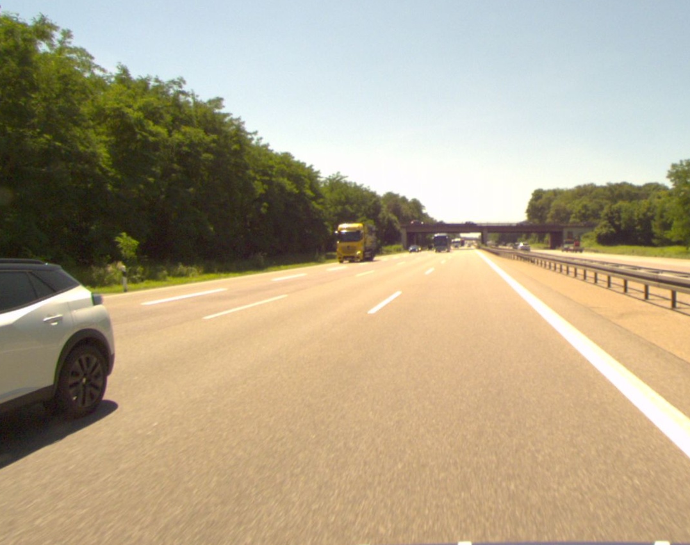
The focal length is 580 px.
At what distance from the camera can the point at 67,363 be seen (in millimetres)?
5974

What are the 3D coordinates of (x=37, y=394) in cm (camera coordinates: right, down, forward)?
(-248, 101, 564)

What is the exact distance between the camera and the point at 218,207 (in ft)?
161

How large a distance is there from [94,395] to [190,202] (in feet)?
128

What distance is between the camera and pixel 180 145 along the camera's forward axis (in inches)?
1788

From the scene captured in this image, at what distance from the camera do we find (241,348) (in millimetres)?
10680

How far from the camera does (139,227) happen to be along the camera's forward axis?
40901 millimetres

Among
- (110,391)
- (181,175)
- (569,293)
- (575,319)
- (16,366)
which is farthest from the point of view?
(181,175)

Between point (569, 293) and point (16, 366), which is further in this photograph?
point (569, 293)

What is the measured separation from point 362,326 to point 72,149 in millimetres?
26938

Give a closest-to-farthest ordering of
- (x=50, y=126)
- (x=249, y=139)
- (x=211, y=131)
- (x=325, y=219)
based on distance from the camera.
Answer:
(x=50, y=126) → (x=211, y=131) → (x=249, y=139) → (x=325, y=219)

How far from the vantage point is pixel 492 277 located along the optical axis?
24.9 metres

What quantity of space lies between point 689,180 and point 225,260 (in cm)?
5693

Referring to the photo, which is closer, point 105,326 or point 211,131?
point 105,326

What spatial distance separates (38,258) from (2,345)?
30250 mm

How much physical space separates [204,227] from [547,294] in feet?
105

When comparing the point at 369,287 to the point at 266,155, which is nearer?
the point at 369,287

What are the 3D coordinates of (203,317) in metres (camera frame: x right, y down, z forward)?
(-3.29, 1.09, 15.75)

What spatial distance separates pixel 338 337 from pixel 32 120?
2629 cm

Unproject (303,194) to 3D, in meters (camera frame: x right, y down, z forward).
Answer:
(-3.88, -9.06, 69.27)

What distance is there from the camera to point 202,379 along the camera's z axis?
26.8 feet

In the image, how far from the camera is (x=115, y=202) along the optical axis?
121 ft

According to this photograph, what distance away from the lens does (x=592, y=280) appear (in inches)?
823
